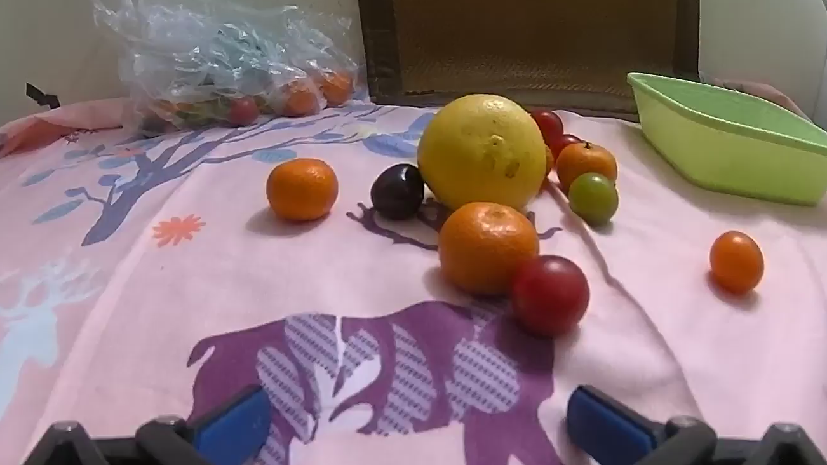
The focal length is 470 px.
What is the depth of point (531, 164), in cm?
22.0
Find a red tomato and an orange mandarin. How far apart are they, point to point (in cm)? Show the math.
Red tomato: at (551, 294), depth ~ 16.0 cm
Orange mandarin: at (488, 246), depth ~ 17.8 cm
Offset across the image ~ 2.7 cm
Depth offset = 17.8 - 16.0 = 1.8 cm
Straight-line distance = sqrt(offset across the image**2 + depth offset**2) = sqrt(2.7**2 + 1.8**2) = 3.2 cm
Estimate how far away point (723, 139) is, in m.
0.249
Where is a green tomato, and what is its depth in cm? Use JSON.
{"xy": [593, 197], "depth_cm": 23.0}
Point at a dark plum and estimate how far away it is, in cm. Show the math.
Position in the image: (397, 192)
Edges: (397, 164), (397, 220)
Size in pixels = 220 - 164 = 56 px
Real size ~ 2.9 cm
Distance = focal length * real size / size in pixels = 470 * 2.9 / 56 = 24.3 cm
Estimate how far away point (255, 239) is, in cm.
22.7
